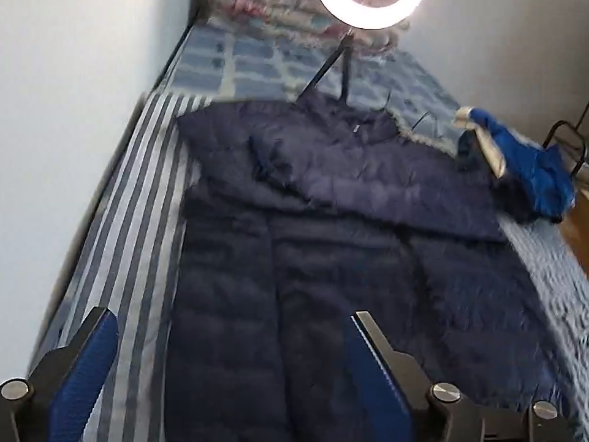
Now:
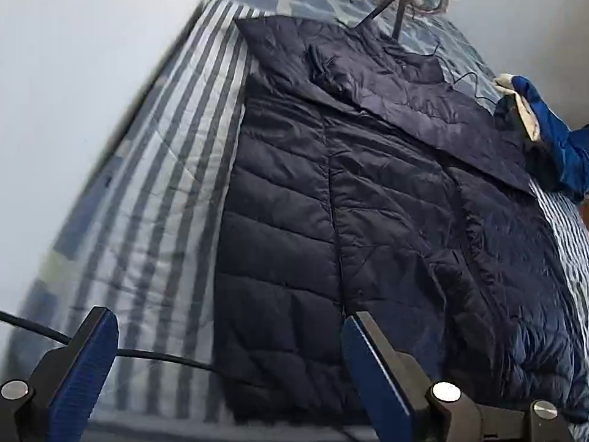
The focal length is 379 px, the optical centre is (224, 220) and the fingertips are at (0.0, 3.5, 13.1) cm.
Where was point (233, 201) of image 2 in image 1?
[177, 343]
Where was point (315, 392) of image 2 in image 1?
out of view
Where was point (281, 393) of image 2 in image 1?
out of view
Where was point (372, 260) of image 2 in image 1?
[323, 376]
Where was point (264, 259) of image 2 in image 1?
[211, 399]
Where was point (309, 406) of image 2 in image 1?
out of view
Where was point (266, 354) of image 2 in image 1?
out of view
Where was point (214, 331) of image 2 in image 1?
out of view
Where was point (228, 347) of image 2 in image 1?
out of view
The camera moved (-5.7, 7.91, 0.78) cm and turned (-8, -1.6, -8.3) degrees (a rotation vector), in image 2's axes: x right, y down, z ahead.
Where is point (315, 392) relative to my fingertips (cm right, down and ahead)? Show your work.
In image 1: out of view, so can't triangulate
Depth by eye ≈ 26.4 cm
Right of the camera ≈ 7.1 cm
Down from the camera ≈ 13.2 cm
Offset = (right, down, depth) - fingertips = (7.1, 13.2, 26.4) - (0.0, 3.5, 13.1) = (7.1, 9.7, 13.3) cm
Between the fingers? no
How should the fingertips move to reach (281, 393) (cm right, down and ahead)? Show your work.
In image 1: out of view, so can't triangulate
Depth by eye ≈ 25.7 cm
Right of the camera ≈ 4.2 cm
Down from the camera ≈ 12.8 cm
Offset = (right, down, depth) - fingertips = (4.2, 12.8, 25.7) - (0.0, 3.5, 13.1) = (4.2, 9.3, 12.6) cm
Between the fingers? no
